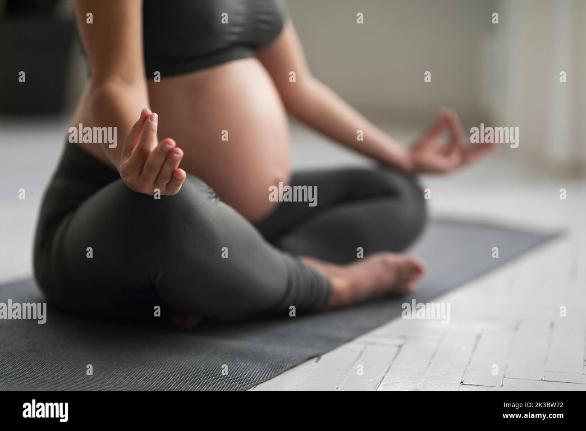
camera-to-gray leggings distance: 1.76 metres
